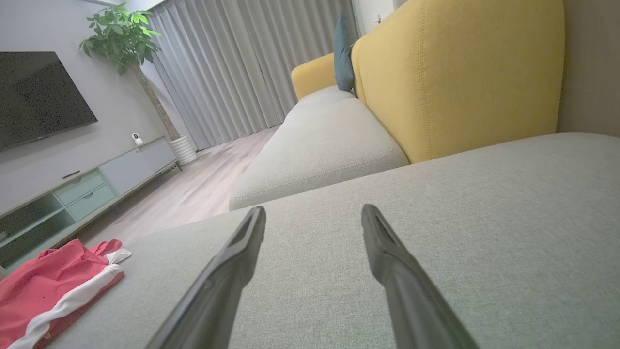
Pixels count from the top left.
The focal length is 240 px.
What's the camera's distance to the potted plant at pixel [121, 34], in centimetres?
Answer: The potted plant at pixel [121, 34] sits about 254.8 centimetres away.
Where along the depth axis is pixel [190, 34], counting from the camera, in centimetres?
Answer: Its depth is about 331.3 centimetres.
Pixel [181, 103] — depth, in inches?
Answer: Roughly 149.3 inches.
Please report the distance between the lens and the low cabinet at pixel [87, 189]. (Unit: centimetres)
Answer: The low cabinet at pixel [87, 189] sits about 195.7 centimetres away.
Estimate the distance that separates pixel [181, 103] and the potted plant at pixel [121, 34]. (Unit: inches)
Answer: approx 50.8 inches
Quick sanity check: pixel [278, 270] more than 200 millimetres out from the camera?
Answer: yep
